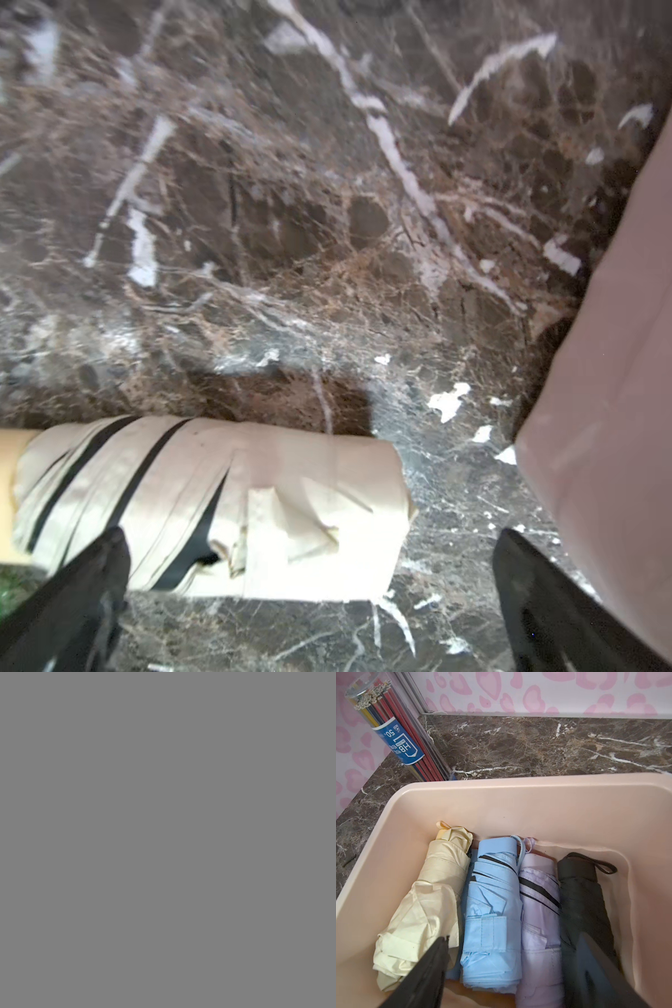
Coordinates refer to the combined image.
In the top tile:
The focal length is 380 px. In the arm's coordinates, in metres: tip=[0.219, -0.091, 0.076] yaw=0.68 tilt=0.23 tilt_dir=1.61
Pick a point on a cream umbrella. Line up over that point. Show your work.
Cream umbrella: pixel (279, 494)
Spot straight below the gripper: (298, 478)
Gap right in the image ≈ -0.006 m
Gap up in the image ≈ -0.003 m
Image right, in the arm's axes = (cos(yaw), sin(yaw)) = (cos(0.68), sin(0.68)) = (0.778, 0.629)
Image up, in the arm's axes = (-sin(yaw), cos(yaw)) = (-0.629, 0.778)
Move = gap right × image right + gap up × image up = -0.006 × (0.778, 0.629) + (-0.003) × (-0.629, 0.778) = (-0.003, -0.006) m
Goal = tip + move = (0.219, -0.091) + (-0.003, -0.006) = (0.216, -0.097) m
Length of the move = √((-0.003)² + (-0.006)²) = 0.007 m
Lined up already (within 0.02 m)? 0.007 < 0.02, so yes
